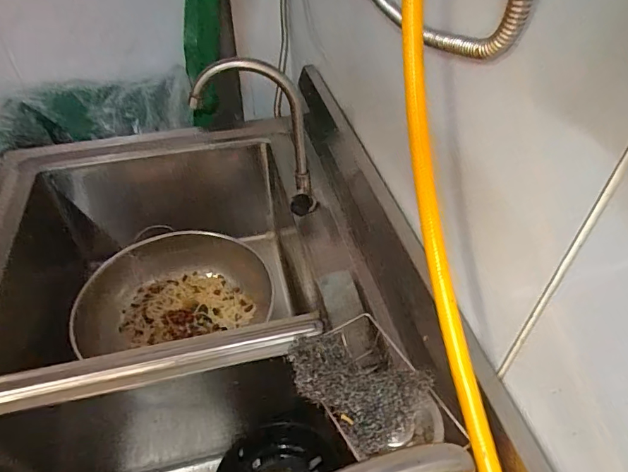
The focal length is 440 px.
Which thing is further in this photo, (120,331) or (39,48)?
(39,48)

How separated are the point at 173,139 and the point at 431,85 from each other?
589 millimetres

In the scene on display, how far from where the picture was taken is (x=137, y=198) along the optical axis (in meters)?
0.924

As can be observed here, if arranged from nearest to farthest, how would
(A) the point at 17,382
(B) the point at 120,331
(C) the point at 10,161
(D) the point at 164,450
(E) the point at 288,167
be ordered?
(A) the point at 17,382
(D) the point at 164,450
(C) the point at 10,161
(B) the point at 120,331
(E) the point at 288,167

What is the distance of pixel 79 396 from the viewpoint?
1.740 ft

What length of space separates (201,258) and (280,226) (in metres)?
0.204

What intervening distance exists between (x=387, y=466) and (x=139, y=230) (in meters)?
0.864

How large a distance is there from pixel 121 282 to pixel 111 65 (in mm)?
576

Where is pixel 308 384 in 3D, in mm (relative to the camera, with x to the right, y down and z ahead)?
(-5, 130, 386)

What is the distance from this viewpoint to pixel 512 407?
16.07 inches

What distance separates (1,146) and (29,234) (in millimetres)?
215

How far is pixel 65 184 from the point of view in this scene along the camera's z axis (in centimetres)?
84.0

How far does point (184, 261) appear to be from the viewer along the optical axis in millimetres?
965

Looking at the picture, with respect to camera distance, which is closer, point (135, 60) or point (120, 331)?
point (120, 331)

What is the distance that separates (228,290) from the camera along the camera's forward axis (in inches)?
38.32

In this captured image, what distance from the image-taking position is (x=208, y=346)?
1.871 ft

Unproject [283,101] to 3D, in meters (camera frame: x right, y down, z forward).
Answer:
(-0.063, -0.275, 0.904)

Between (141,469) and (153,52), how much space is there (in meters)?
0.878

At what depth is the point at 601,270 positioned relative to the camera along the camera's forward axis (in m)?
0.290

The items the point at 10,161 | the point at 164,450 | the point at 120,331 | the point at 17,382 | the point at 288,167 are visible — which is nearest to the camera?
the point at 17,382

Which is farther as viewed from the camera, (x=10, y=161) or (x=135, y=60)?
(x=135, y=60)

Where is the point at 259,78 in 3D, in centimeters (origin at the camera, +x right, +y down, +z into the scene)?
(-12.6, -36.3, 102.2)

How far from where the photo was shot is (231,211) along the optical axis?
3.381ft
